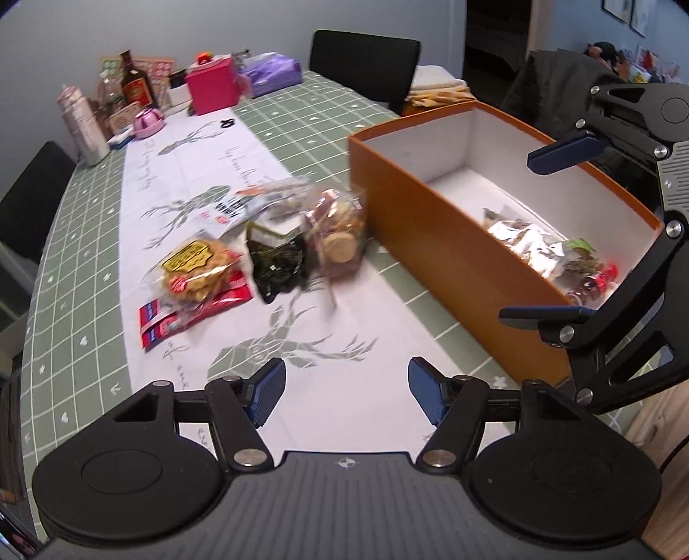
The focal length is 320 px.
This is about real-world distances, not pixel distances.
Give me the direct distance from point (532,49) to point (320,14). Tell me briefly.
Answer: Around 165.7 cm, point to point.
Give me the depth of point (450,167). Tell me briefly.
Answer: Point (450,167) sits about 42.8 cm away.
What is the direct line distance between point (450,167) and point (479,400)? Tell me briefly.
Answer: I'd say 41.5 cm.
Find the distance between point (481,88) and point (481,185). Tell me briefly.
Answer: roughly 264.5 cm
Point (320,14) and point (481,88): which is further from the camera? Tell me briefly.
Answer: That's point (481,88).
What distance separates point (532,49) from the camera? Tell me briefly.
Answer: Around 146.2 cm.
